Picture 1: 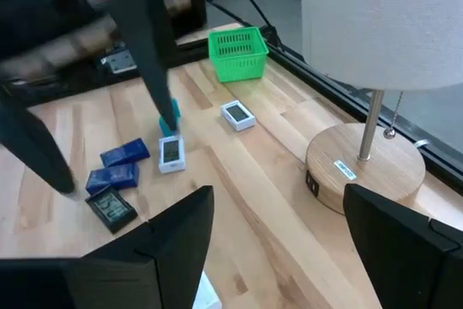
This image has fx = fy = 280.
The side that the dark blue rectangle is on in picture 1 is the left.
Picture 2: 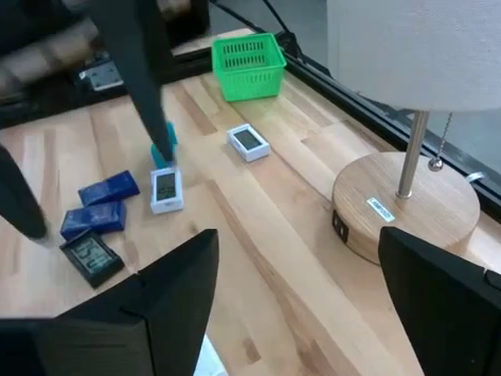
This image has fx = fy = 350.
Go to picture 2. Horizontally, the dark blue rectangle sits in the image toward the left.
